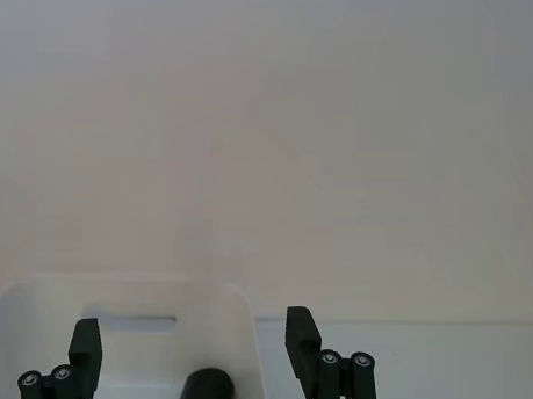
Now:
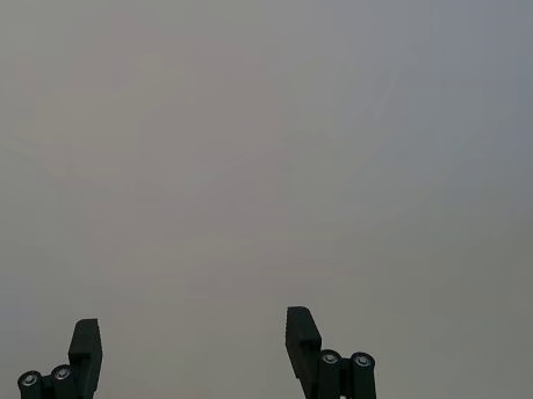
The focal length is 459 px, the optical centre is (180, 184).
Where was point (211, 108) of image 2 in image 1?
out of view
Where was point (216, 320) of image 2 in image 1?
[78, 117]
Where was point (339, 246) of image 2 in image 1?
[229, 11]
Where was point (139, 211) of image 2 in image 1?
out of view
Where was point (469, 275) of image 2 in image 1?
[378, 47]
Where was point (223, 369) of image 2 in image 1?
[91, 177]
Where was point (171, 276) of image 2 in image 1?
[14, 61]
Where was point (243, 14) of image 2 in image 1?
out of view
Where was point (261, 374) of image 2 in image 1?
[137, 179]
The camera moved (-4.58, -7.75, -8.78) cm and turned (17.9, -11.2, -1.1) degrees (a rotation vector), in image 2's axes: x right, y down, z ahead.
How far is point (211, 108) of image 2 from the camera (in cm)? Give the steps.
Same point in image 1: out of view, so can't triangulate
Depth ≈ 43.2 cm
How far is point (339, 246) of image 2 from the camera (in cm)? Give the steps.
Same point in image 1: (229, 11)
Lens distortion: small
Without the rotation = (229, 11) rotated by (-17.9, 11.2, 1.1) degrees = (319, 160)
Parallax in y = 160 - 246 = -86 px
Pixels from centre = 160 - 184 = -24 px
Depth = (focal length * move down - pixels from centre * move ahead) / parallax = (459 * (-7.75) - (-24) * (-8.78)) / (-86) = (-3557.25 - 210.72) / (-86) = -3767.97 / (-86) = 43.8 cm
